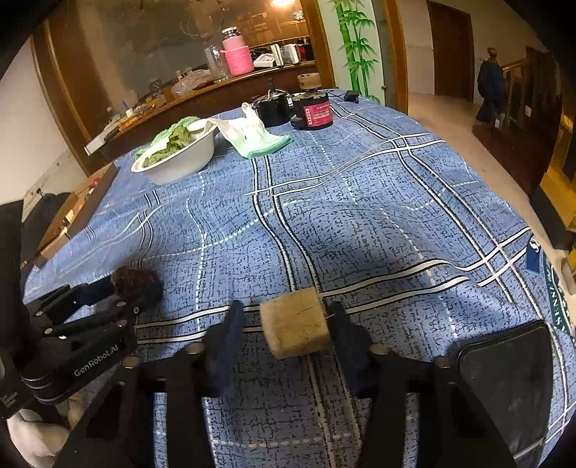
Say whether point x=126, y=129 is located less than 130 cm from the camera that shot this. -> Yes.
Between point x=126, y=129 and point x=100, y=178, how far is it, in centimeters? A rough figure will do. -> 49
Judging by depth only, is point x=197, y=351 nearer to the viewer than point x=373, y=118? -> Yes.
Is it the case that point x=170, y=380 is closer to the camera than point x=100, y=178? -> Yes.
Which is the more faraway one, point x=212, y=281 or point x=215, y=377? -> point x=212, y=281
